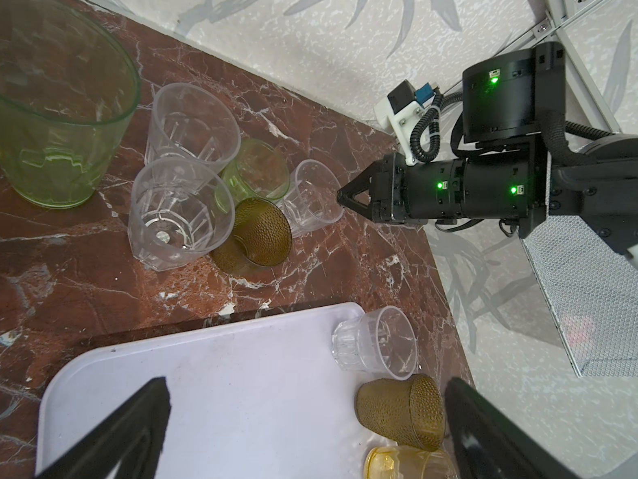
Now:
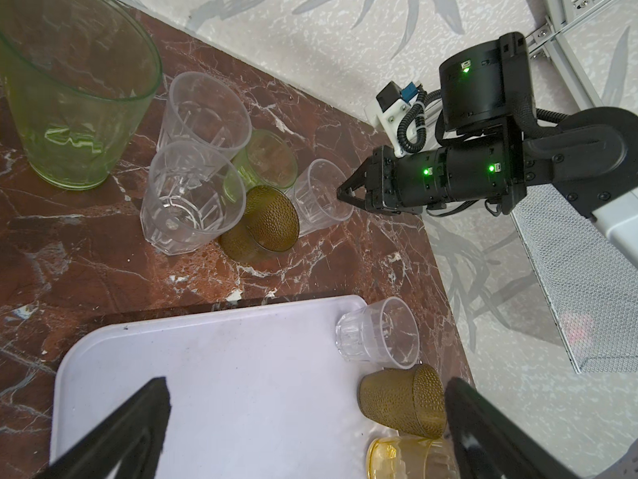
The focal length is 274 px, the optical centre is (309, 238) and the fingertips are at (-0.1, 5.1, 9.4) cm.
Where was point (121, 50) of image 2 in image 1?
[99, 64]
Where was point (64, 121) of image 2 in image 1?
[37, 146]
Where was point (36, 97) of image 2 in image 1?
[6, 122]
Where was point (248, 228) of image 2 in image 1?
[239, 241]
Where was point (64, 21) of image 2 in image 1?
[38, 33]
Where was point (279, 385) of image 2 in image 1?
[274, 398]
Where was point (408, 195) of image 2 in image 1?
[417, 207]
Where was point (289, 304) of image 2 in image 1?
[284, 316]
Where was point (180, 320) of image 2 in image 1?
[171, 338]
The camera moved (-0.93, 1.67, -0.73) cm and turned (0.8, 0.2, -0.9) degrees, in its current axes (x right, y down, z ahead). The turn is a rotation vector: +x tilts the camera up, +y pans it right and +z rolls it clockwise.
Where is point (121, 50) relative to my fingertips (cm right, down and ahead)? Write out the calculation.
In image 1: (99, 64)
Lens distortion: small
Corrected for the turn = (99, 64) rotated by (-0.8, -0.2, 0.9) degrees = (102, 66)
Parallax in x = 102 - 121 = -19 px
Pixels from centre = 102 - 309 = -207 px
Depth = (focal length × move right - pixels from centre × move ahead) / parallax = (274 × (-0.93) - (-207) × (-0.73)) / (-19) = (-254.82 - 151.11) / (-19) = -405.93 / (-19) = 21.4 cm
Right of the camera ≈ -14.7 cm
Down from the camera ≈ -13.8 cm
From the fingertips = (right, down, depth) - fingertips = (-14.7, -13.8, 21.4) - (-0.1, 5.1, 9.4) = (-14.6, -18.9, 12.0) cm
Between the fingers? no
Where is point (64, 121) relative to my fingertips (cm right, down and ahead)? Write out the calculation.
In image 1: (37, 146)
Lens distortion: small
Corrected for the turn = (37, 146) rotated by (-0.8, -0.2, 0.9) degrees = (38, 146)
Parallax in x = 38 - 64 = -26 px
Pixels from centre = 38 - 309 = -271 px
Depth = (focal length × move right - pixels from centre × move ahead) / parallax = (274 × (-0.93) - (-271) × (-0.73)) / (-26) = (-254.82 - 197.83) / (-26) = -452.65 / (-26) = 17.4 cm
Right of the camera ≈ -15.6 cm
Down from the camera ≈ -6.9 cm
From the fingertips = (right, down, depth) - fingertips = (-15.6, -6.9, 17.4) - (-0.1, 5.1, 9.4) = (-15.5, -12.0, 8.0) cm
Between the fingers? no
